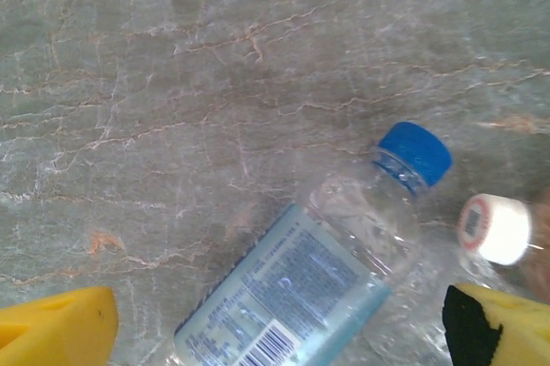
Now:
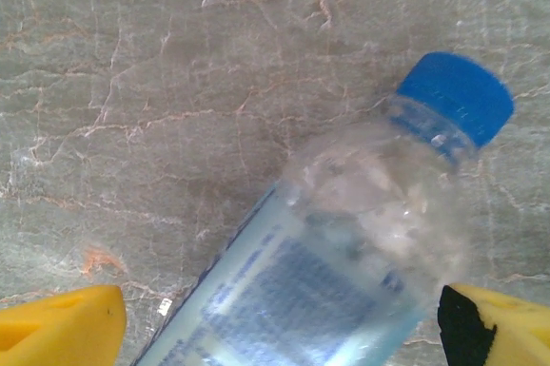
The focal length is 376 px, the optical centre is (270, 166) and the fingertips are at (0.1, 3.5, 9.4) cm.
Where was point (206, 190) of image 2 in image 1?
[182, 180]
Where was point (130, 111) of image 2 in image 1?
[126, 128]
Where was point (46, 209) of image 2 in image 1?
[62, 205]
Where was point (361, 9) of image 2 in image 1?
[281, 48]
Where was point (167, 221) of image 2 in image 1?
[154, 206]
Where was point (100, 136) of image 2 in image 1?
[104, 147]
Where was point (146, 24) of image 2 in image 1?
[136, 68]
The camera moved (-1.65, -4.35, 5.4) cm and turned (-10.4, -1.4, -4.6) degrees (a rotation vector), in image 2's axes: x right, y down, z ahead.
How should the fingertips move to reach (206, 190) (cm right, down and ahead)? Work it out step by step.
Same point in image 1: (182, 180)
Lens distortion: small
Corrected for the turn = (182, 180) rotated by (10.4, 1.4, 4.6) degrees = (193, 105)
Parallax in y = 105 - 190 = -85 px
Pixels from centre = 105 - 166 = -61 px
Depth = (focal length × move down - pixels from centre × move ahead) / parallax = (376 × (-4.35) - (-61) × 5.4) / (-85) = (-1635.6 - (-329.4)) / (-85) = -1306.2 / (-85) = 15.4 cm
Right of the camera = (x - centre x) × depth / focal length = (206 - 270) × 15.4 / 376 = -2.6 cm
Down from the camera = (y - centre y) × depth / focal length = (190 - 166) × 15.4 / 376 = 1.0 cm
From the fingertips = (right, down, depth) - fingertips = (-2.6, 1.0, 15.4) - (0.1, 3.5, 9.4) = (-2.7, -2.5, 6.0) cm
If I closed now, would that point be between the fingertips? no
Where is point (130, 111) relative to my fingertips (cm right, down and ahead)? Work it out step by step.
Same point in image 1: (126, 128)
Lens distortion: small
Corrected for the turn = (126, 128) rotated by (10.4, 1.4, 4.6) degrees = (138, 46)
Parallax in y = 46 - 111 = -65 px
Pixels from centre = 46 - 166 = -120 px
Depth = (focal length × move down - pixels from centre × move ahead) / parallax = (376 × (-4.35) - (-120) × 5.4) / (-65) = (-1635.6 - (-648)) / (-65) = -987.6 / (-65) = 15.2 cm
Right of the camera = (x - centre x) × depth / focal length = (130 - 270) × 15.2 / 376 = -5.7 cm
Down from the camera = (y - centre y) × depth / focal length = (111 - 166) × 15.2 / 376 = -2.2 cm
From the fingertips = (right, down, depth) - fingertips = (-5.7, -2.2, 15.2) - (0.1, 3.5, 9.4) = (-5.8, -5.7, 5.8) cm
If I closed now, would that point be between the fingertips? no
